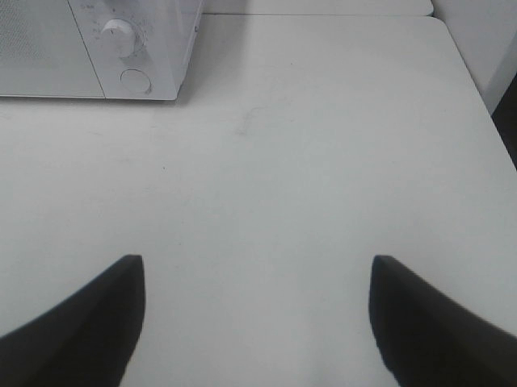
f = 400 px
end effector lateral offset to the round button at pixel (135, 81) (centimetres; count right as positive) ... -14
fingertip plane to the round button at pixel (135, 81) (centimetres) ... 41
